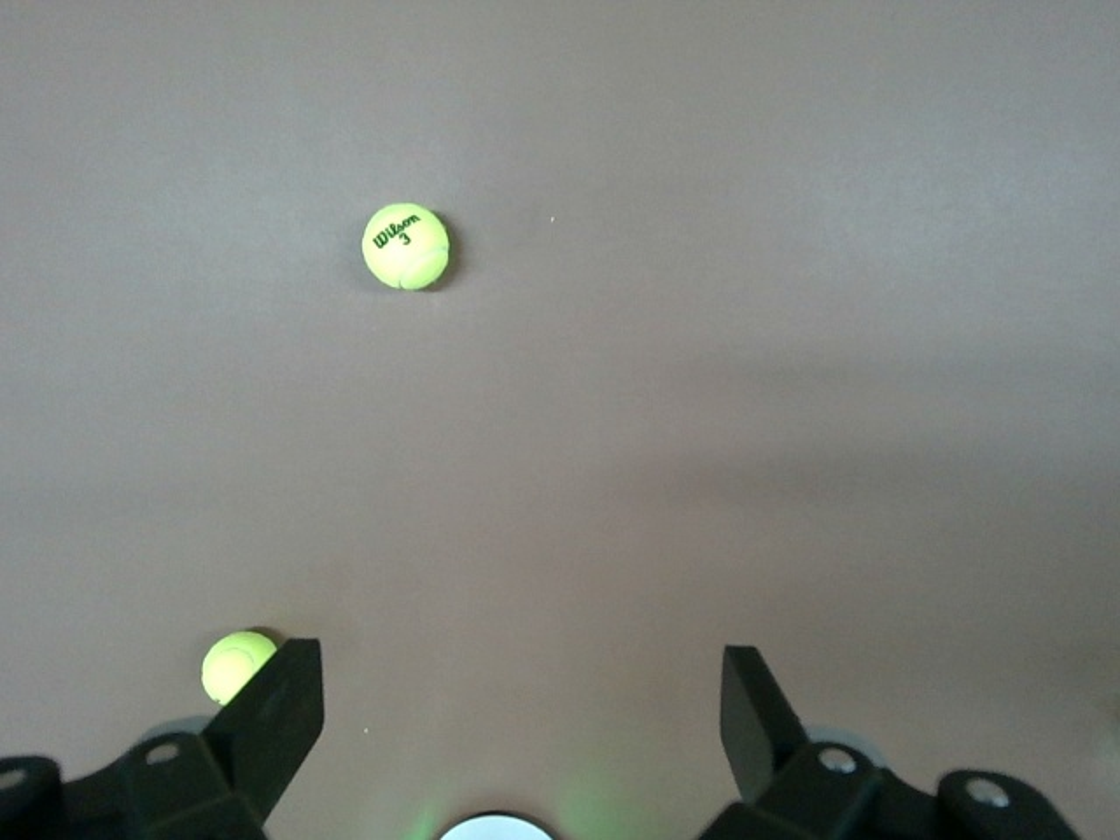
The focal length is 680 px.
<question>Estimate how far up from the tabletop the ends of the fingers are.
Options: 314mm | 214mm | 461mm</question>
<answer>461mm</answer>
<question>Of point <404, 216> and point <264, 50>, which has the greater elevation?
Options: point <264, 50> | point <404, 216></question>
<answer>point <404, 216></answer>
